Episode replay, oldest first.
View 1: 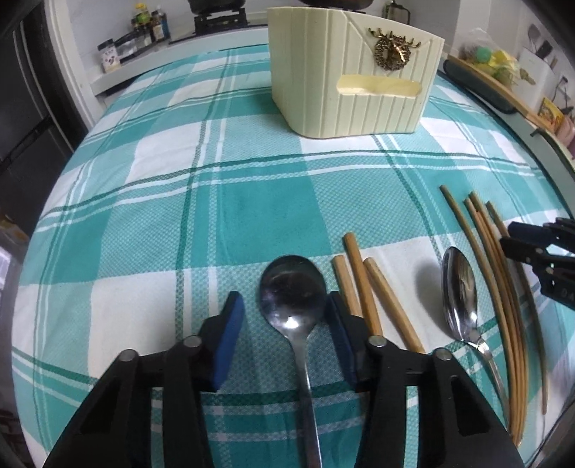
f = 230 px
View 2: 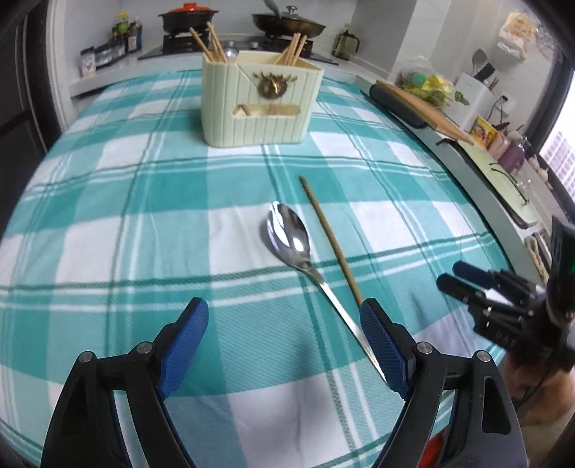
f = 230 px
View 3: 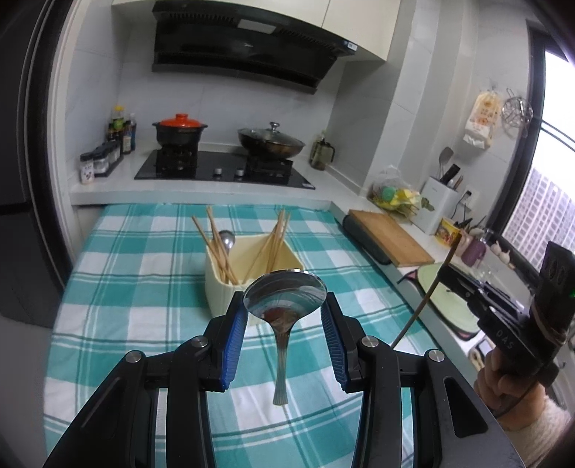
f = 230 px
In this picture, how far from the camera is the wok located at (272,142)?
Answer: I'd say 34.2 in.
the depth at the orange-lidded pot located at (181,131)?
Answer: 29.9 in, roughly.
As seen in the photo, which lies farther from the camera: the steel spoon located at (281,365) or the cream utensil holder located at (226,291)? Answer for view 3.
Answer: The cream utensil holder is the more distant one.
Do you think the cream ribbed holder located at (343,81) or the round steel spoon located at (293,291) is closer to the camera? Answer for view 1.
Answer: The round steel spoon is nearer the lens.
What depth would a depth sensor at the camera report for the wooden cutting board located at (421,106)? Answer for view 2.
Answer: I'd say 20.0 in.
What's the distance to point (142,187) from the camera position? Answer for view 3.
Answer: Roughly 24.9 in.
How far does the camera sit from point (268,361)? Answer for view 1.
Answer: 4.1 in or so.
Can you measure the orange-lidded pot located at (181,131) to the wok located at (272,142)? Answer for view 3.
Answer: Somewhere around 14.7 in.
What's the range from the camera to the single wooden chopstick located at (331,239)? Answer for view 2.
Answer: Roughly 9.0 in from the viewpoint.
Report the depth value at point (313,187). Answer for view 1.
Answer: Its depth is about 6.5 in.
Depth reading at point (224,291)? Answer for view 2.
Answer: 7.0 in, roughly.
